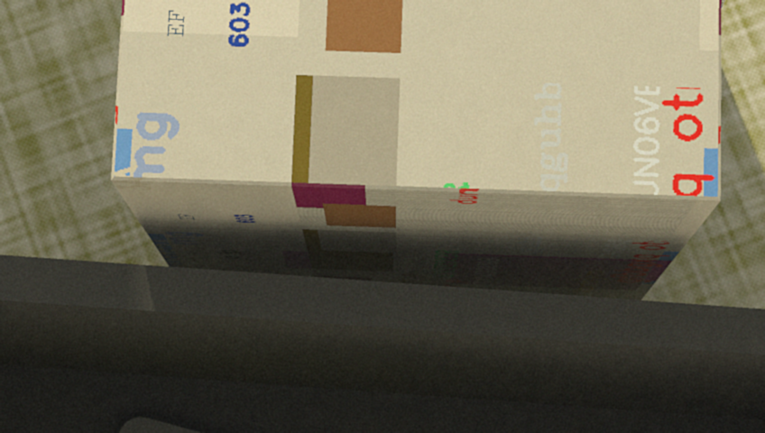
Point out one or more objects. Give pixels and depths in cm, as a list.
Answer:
- box (422, 138): 50.4 cm

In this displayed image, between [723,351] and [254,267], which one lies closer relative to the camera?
[723,351]

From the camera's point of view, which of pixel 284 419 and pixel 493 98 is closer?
pixel 493 98

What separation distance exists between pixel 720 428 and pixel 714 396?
0.203 ft

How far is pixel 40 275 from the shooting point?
1.781ft

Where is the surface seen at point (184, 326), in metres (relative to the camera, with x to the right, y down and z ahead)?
(-0.055, 0.031, 0.567)

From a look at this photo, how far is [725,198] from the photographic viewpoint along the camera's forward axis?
719 mm

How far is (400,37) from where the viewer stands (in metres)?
0.509

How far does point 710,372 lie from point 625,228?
6.4cm

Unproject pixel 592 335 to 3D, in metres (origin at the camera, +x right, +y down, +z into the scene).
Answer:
(0.056, 0.031, 0.539)

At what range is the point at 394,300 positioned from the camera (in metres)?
0.541

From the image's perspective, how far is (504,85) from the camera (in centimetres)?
50.6

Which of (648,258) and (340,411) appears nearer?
(648,258)

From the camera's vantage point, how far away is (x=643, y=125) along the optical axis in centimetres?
50.4

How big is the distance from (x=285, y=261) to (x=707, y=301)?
0.572 ft

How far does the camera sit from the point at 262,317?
1.772 ft

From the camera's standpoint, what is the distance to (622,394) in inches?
25.82

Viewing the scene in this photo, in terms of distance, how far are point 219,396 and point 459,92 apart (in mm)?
231
